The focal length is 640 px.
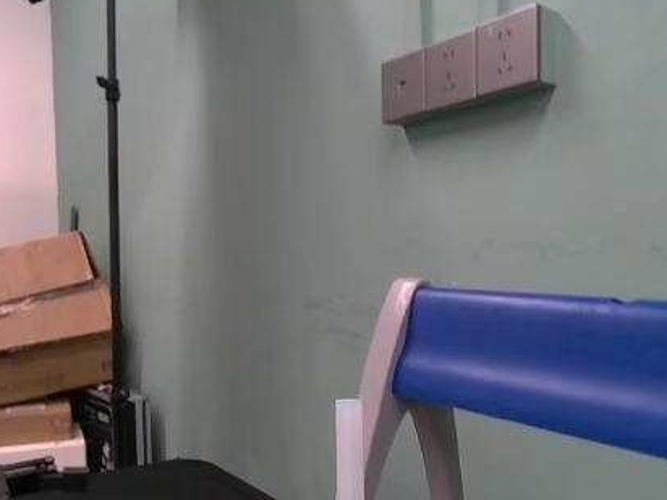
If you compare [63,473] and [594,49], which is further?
[594,49]

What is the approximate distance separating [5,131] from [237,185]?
1.575 meters

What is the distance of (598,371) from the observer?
0.978 ft

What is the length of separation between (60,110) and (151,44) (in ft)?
3.205

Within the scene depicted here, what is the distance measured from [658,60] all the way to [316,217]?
0.619m

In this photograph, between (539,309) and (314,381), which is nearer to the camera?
(539,309)

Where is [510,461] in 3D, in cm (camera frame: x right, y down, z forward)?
(22.9, 27.5, 81.3)

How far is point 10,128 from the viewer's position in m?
2.502

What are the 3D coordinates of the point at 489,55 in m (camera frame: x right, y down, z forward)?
(0.190, -0.236, 0.807)

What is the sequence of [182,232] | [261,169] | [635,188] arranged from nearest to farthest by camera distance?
[635,188] < [261,169] < [182,232]

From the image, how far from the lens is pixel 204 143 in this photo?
1.512 metres

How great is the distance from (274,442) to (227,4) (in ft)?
3.096

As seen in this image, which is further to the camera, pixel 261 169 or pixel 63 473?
pixel 261 169

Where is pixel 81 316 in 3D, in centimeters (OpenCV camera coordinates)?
(-74.1, 19.6, 183.7)

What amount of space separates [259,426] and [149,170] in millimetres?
822

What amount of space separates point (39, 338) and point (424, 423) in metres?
1.612

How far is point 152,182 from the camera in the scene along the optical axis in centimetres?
175.9

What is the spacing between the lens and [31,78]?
2.549 metres

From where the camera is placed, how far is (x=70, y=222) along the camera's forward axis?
2.475 meters

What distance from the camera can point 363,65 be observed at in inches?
41.80

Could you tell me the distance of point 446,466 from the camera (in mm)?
423

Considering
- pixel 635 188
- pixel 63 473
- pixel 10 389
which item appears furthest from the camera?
pixel 10 389

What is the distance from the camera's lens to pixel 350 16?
1.087 m
